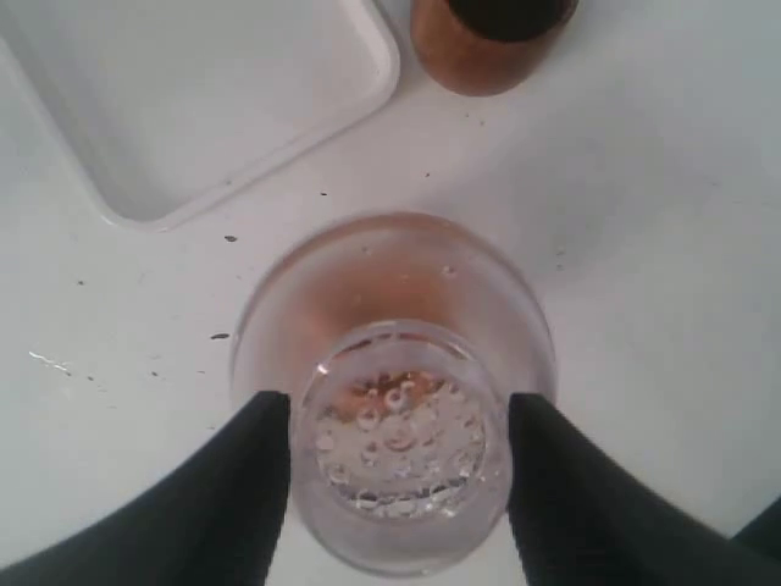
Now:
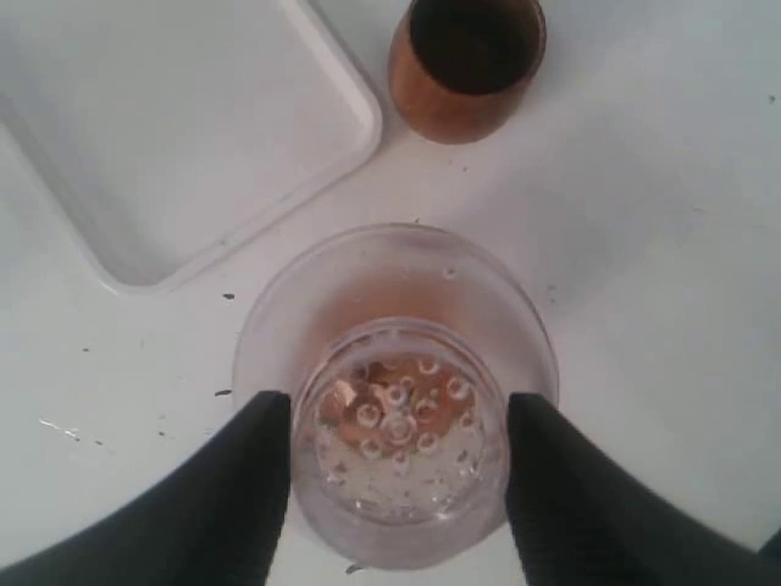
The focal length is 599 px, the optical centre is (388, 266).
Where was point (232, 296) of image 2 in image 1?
[234, 238]
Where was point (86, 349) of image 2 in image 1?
[80, 282]
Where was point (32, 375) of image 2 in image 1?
[24, 305]
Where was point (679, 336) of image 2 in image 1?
[683, 310]
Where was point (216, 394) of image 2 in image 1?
[212, 338]
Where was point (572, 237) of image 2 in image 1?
[586, 202]
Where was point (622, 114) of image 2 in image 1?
[648, 78]
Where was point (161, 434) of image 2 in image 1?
[154, 374]
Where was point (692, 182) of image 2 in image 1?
[712, 154]
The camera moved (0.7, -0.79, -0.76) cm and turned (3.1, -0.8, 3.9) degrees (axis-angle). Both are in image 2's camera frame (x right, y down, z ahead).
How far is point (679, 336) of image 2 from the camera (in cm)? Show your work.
Match in image 1: (683, 310)
Lens distortion: small
Without the rotation = (683, 310) rotated by (-3.1, 0.8, -3.9) degrees = (698, 322)
Parallax in x = 698 − 679 = 19 px
Pixels from centre = 698 − 388 = 310 px
Depth = (focal length × move right − pixels from centre × move ahead) / parallax = (599 × 0.7 − 310 × (-0.76)) / 19 = (419.3 − (-235.6)) / 19 = 654.9 / 19 = 34.5 cm
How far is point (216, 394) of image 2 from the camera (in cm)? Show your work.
Match in image 1: (212, 338)
Lens distortion: small
Without the rotation = (212, 338) rotated by (-3.1, 0.8, -3.9) degrees = (226, 382)
Parallax in y = 382 − 394 = -12 px
Pixels from centre = 382 − 266 = 116 px
Depth = (focal length × move down − pixels from centre × move ahead) / parallax = (599 × (-0.79) − 116 × (-0.76)) / (-12) = (-473.21 − (-88.16)) / (-12) = -385.05 / (-12) = 32.1 cm
